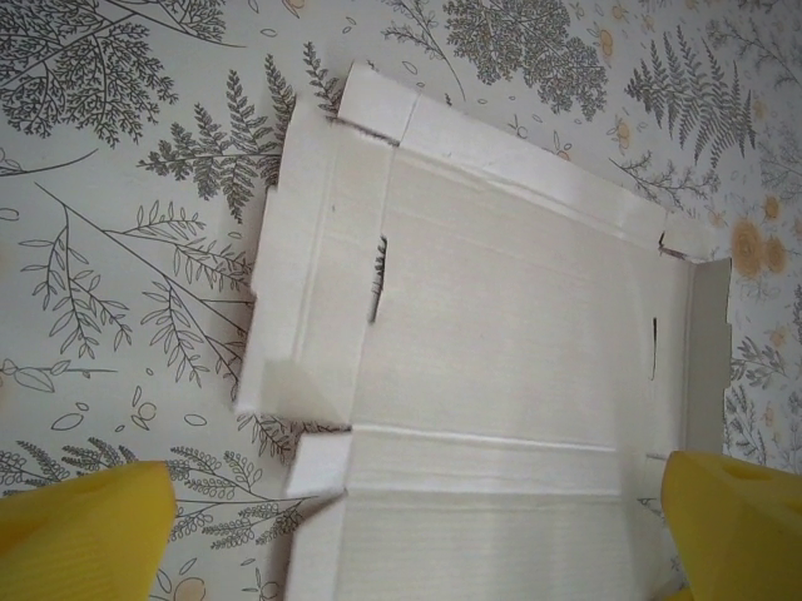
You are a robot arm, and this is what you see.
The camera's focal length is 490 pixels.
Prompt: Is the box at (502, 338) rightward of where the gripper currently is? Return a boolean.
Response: true

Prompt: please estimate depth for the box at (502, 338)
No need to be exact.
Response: 251 millimetres

